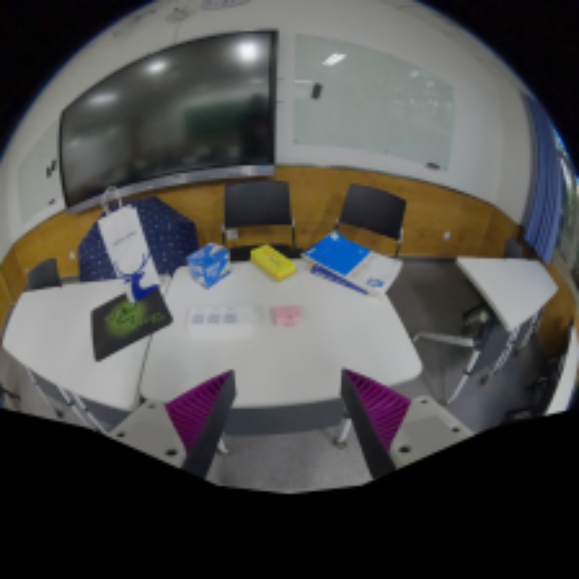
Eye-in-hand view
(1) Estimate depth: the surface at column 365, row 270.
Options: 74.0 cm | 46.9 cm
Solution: 74.0 cm
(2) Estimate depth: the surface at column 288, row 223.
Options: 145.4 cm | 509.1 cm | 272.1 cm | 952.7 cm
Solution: 145.4 cm
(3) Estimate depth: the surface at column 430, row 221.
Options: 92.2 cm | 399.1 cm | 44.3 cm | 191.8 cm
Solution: 191.8 cm
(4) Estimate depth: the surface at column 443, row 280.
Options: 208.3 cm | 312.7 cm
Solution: 208.3 cm
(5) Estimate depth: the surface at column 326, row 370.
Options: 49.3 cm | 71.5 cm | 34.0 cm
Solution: 49.3 cm
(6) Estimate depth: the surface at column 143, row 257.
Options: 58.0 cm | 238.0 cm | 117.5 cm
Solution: 58.0 cm
